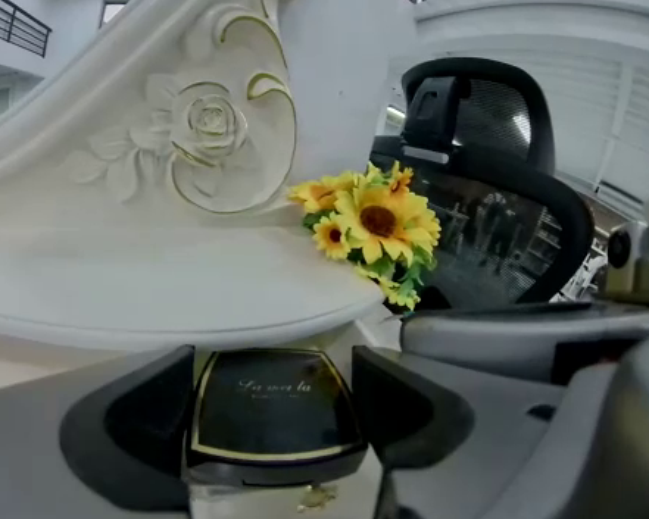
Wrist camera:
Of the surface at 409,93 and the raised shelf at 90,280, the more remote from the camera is the surface at 409,93.
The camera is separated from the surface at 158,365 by 6.4 centimeters.
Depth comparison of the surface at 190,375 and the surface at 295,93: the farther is the surface at 295,93.
